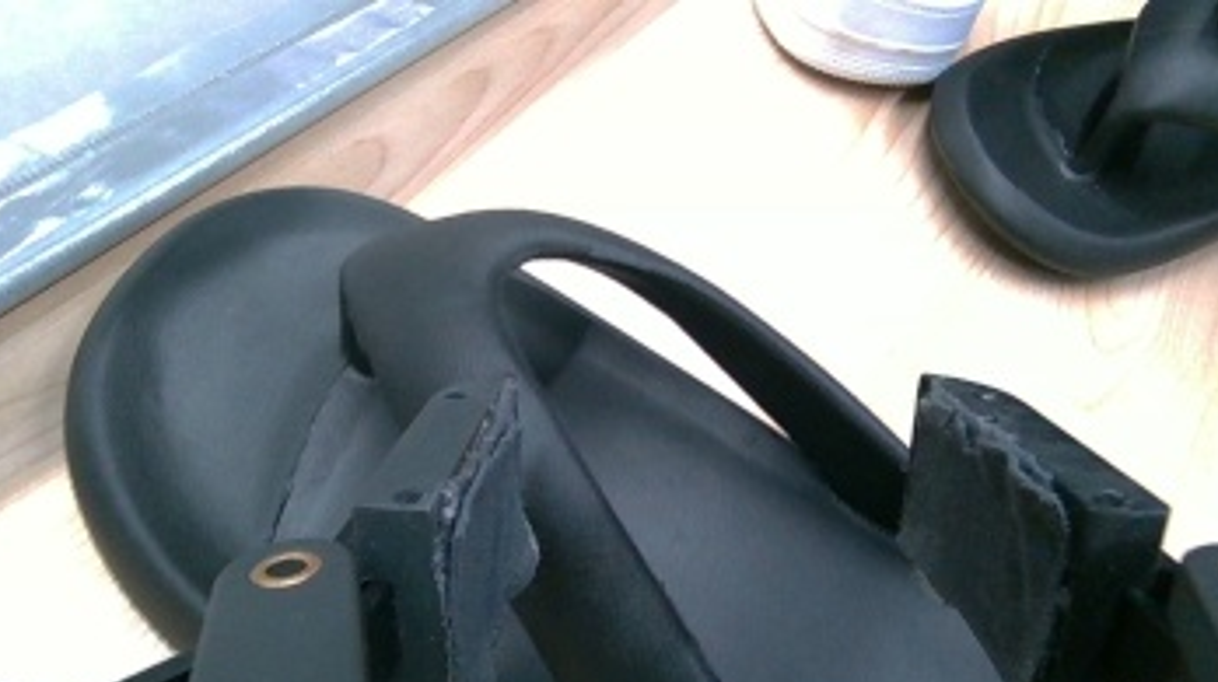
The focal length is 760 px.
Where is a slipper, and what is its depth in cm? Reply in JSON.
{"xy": [1139, 131], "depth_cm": 28.3}
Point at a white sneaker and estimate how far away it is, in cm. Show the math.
Position in the image: (880, 43)
Edge pixels: (778, 41), (964, 41)
Size in pixels = 964 - 778 = 186 px
True size ~ 6.8 cm
Depth = focal length * true size / size in pixels = 760 * 6.8 / 186 = 27.8 cm
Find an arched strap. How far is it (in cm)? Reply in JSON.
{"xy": [425, 278], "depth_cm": 13.9}
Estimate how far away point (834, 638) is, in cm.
16.4
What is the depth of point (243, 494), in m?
0.15
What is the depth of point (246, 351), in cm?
17.0
